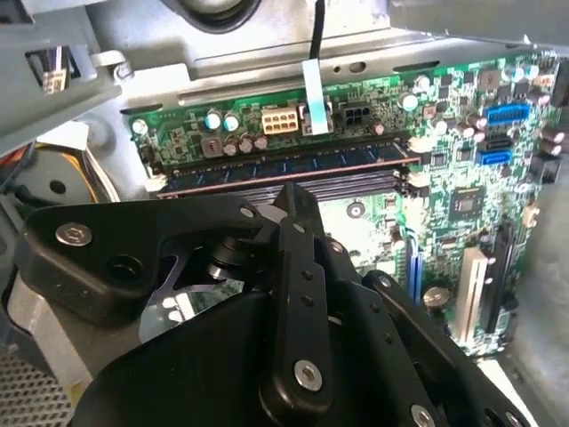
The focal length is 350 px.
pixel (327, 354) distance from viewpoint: 6.9 cm
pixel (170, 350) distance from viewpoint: 6.3 cm
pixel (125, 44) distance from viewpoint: 18.9 cm
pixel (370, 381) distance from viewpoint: 7.1 cm
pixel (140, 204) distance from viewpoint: 8.8 cm
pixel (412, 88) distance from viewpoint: 19.1 cm
